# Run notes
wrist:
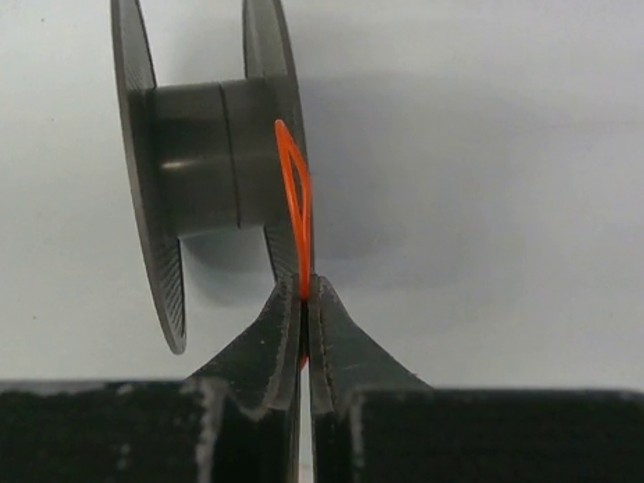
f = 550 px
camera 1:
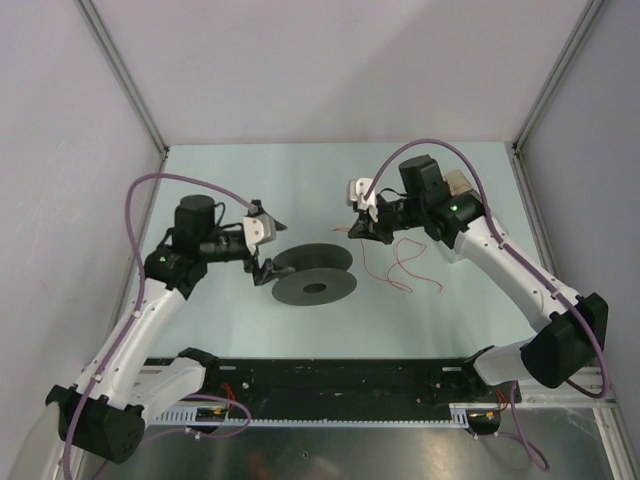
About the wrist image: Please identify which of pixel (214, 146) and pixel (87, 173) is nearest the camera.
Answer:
pixel (214, 146)
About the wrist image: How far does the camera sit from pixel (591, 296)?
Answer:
42.9cm
